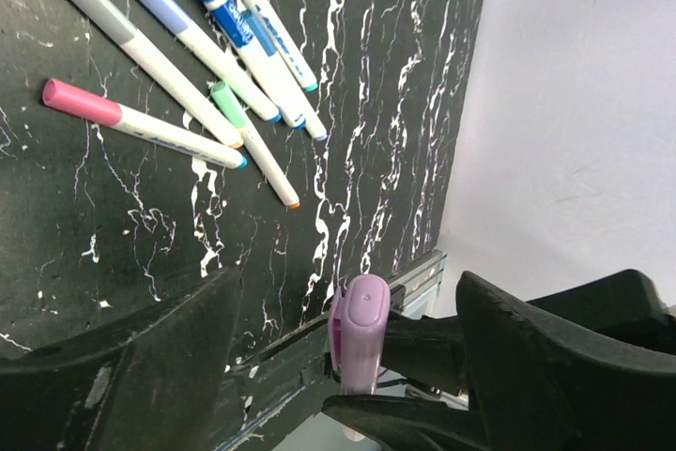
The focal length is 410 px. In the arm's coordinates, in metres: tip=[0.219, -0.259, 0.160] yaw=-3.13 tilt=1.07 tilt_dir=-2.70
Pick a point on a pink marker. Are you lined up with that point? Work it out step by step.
Pink marker: at (69, 99)
Where the gripper would land if lowered straight down: (112, 196)
Offset right in the image ~ -0.009 m
Offset up in the image ~ 0.053 m
Image right, in the arm's axes = (cos(yaw), sin(yaw)) = (cos(-3.13), sin(-3.13)) = (-1.000, -0.012)
Image up, in the arm's axes = (-sin(yaw), cos(yaw)) = (0.012, -1.000)
Move = offset right * image right + offset up * image up = -0.009 * (-1.000, -0.012) + 0.053 * (0.012, -1.000) = (0.010, -0.053) m
New position = tip + move = (0.219, -0.259) + (0.010, -0.053) = (0.229, -0.312) m
Length of the move = sqrt(0.010**2 + (-0.053)**2) = 0.054 m
Lined up (within 0.02 m)? 0.054 >= 0.02, so no
